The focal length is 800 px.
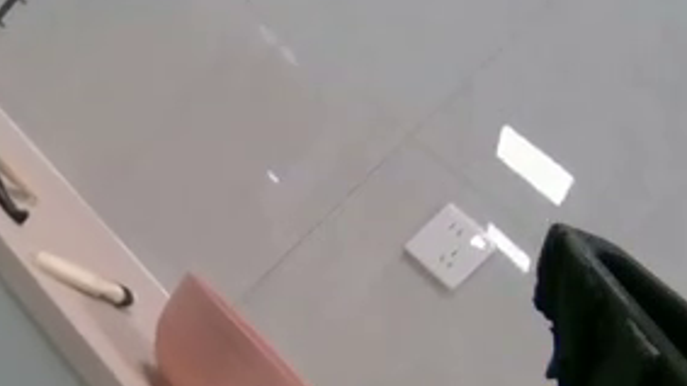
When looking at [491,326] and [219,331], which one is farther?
[491,326]

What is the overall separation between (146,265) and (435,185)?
1.373 feet

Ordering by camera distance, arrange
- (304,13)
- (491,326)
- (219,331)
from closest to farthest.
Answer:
1. (219,331)
2. (491,326)
3. (304,13)

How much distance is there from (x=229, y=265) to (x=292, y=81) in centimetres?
29.0

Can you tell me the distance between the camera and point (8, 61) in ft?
4.216

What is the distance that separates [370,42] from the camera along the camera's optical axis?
3.906 feet

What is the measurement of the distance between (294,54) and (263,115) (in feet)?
0.341

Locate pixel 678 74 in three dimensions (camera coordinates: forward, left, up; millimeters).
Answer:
(1112, -410, 145)

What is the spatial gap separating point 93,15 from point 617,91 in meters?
0.794

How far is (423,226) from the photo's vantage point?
109.0 centimetres

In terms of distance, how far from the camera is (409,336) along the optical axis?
41.15 inches

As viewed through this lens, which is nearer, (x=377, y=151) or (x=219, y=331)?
(x=219, y=331)

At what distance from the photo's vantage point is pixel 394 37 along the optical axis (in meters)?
1.188

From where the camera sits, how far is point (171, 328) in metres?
0.539

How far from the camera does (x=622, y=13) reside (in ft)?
3.771

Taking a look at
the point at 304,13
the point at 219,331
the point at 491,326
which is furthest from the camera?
the point at 304,13

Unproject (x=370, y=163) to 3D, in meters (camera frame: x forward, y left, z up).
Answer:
(1.130, -0.030, 0.037)

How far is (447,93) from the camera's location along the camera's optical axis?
1147 millimetres

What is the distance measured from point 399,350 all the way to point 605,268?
942mm

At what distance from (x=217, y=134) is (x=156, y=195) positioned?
12.8 centimetres

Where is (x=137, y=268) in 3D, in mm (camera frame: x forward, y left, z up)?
(1017, 275, -100)

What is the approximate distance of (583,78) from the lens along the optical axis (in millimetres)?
1128

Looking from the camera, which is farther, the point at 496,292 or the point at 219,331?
the point at 496,292
